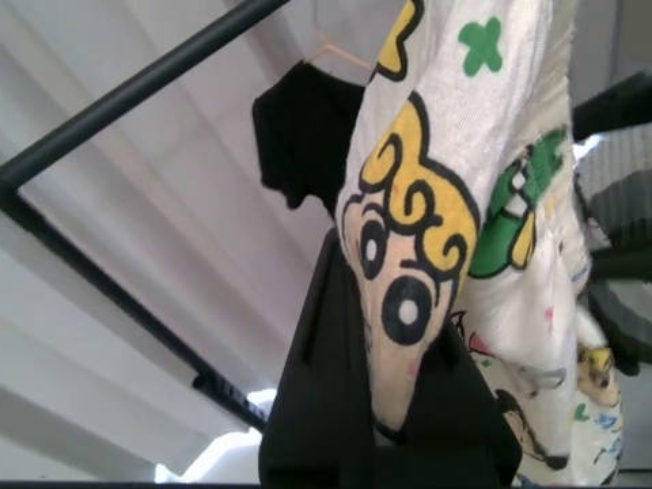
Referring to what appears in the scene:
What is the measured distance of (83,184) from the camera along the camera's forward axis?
873 mm

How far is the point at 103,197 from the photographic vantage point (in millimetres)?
908

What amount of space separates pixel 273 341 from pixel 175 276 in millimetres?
388

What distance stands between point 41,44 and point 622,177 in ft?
4.308

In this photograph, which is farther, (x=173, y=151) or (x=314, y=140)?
(x=173, y=151)

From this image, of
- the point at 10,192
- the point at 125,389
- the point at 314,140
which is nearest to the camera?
the point at 10,192

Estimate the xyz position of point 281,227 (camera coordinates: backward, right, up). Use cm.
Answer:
(-113.7, -11.4, 4.5)

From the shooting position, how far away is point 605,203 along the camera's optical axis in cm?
115.8

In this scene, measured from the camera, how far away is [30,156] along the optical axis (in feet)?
1.272

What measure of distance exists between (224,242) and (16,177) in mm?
684

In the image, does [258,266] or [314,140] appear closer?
[314,140]

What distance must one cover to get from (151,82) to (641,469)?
1166 millimetres

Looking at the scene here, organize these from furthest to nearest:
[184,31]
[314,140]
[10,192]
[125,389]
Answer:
[125,389]
[184,31]
[314,140]
[10,192]

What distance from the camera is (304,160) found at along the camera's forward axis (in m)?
0.681

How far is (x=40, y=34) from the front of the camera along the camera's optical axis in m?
0.707

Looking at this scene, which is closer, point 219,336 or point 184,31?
point 184,31

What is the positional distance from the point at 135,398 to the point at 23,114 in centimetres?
71.0

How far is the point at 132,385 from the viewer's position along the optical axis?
1079 millimetres

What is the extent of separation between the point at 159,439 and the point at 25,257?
25.36 inches

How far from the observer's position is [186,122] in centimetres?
90.2

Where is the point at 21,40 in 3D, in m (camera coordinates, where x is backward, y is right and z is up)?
(-0.702, -0.492, 0.330)

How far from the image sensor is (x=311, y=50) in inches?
37.57

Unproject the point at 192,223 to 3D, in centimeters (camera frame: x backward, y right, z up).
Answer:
(-102.9, -31.3, 5.0)
